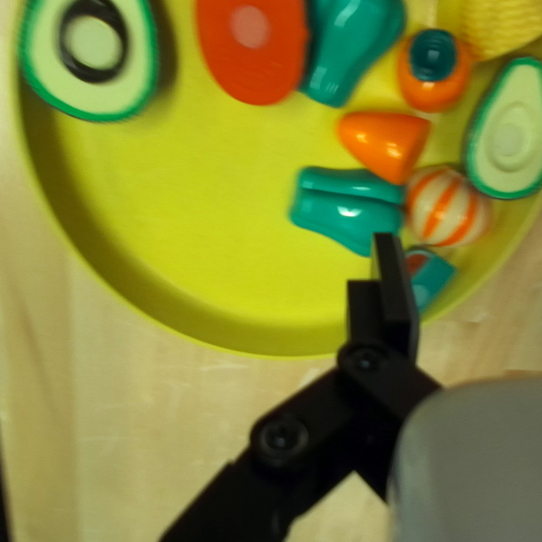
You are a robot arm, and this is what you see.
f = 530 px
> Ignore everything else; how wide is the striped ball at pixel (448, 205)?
In reality, the striped ball at pixel (448, 205) is 4.4 cm wide.
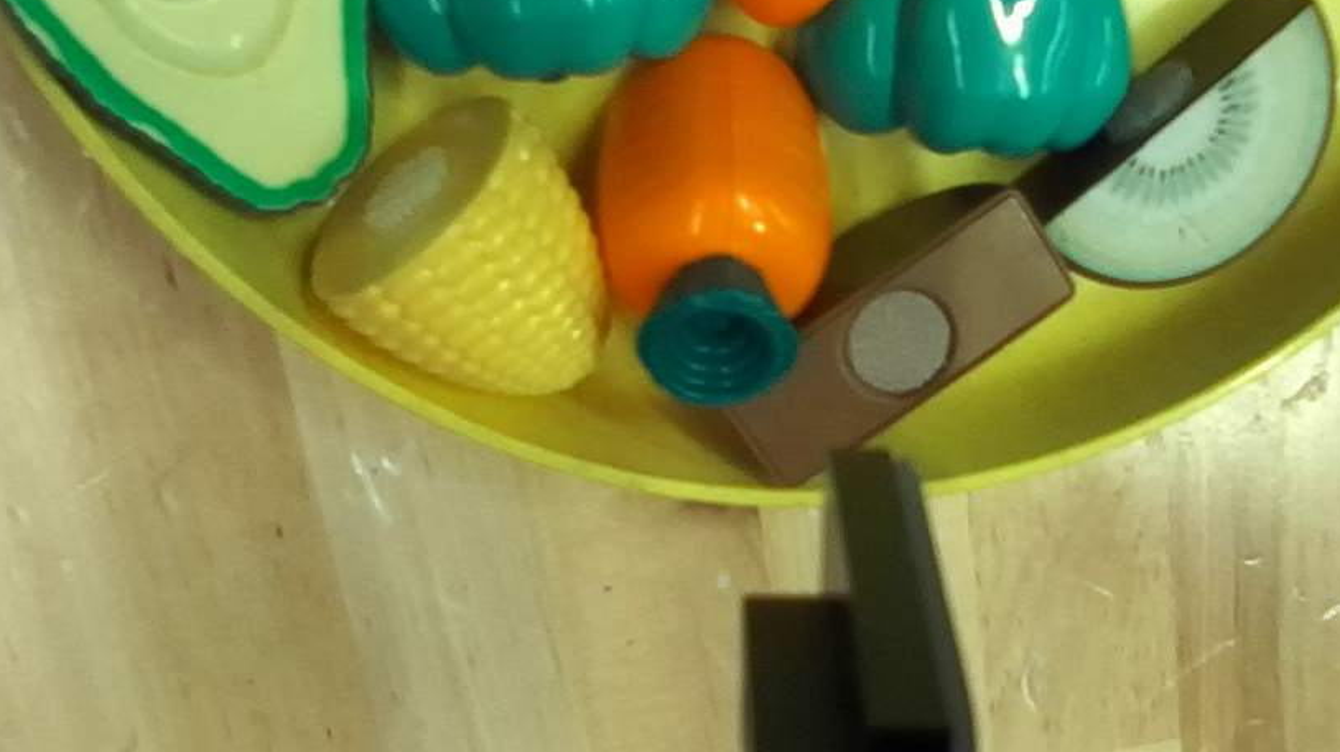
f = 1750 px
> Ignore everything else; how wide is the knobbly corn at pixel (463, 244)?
In reality, the knobbly corn at pixel (463, 244) is 4.2 cm wide.
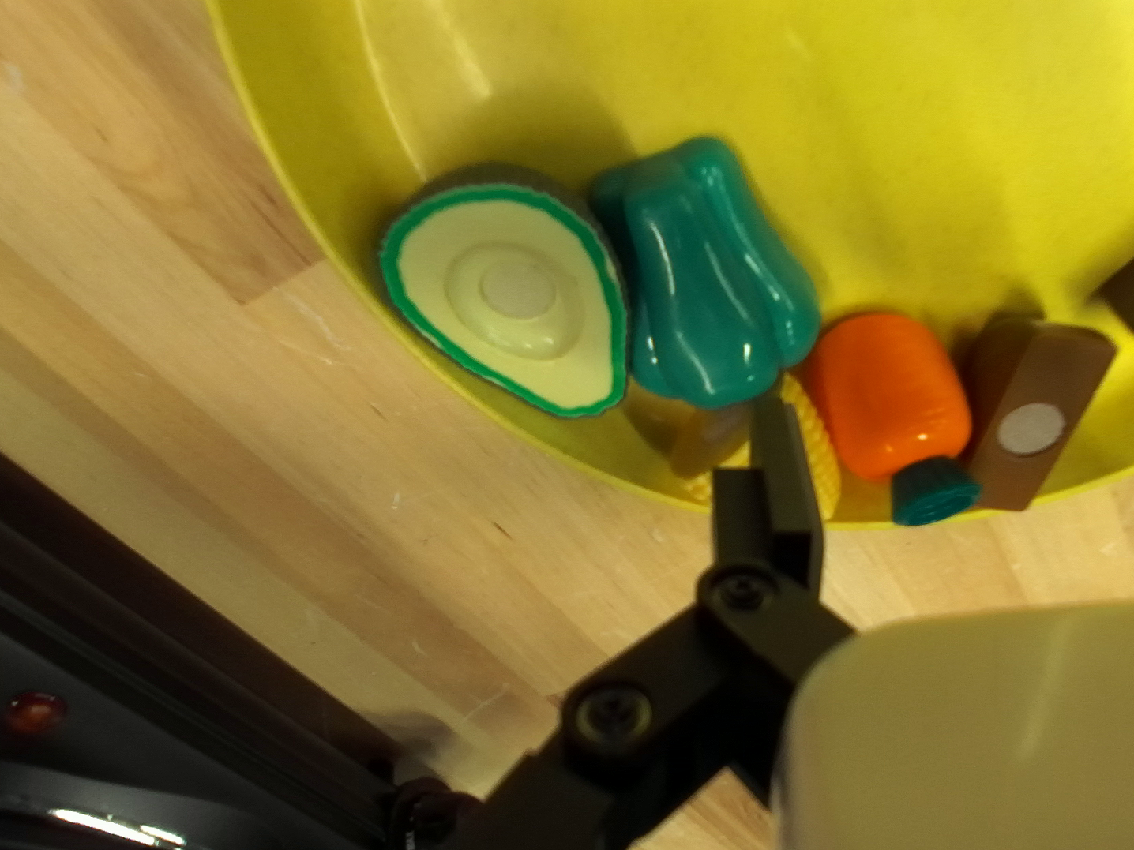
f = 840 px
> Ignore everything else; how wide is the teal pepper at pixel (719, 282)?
In reality, the teal pepper at pixel (719, 282) is 3.8 cm wide.
